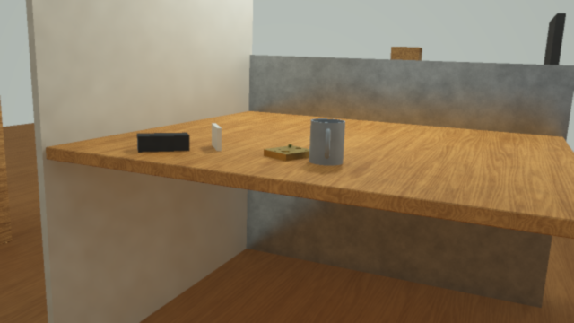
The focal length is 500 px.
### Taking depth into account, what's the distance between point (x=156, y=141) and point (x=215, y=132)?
around 14.2 cm

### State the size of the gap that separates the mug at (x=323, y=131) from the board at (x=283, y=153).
around 1.8 cm

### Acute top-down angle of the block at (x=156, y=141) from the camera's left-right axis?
around 19 deg

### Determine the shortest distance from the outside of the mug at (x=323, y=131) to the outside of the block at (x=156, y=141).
around 29.2 cm

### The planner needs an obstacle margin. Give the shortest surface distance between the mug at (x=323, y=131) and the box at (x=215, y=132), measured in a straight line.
around 22.5 cm

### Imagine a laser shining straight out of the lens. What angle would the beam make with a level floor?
around 12 deg

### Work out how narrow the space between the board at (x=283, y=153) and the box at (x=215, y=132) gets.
around 11.2 cm

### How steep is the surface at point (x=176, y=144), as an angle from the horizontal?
around 90 deg

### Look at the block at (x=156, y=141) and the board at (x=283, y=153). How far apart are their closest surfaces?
around 18.1 cm

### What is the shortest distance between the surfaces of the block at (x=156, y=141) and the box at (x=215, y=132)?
around 6.4 cm

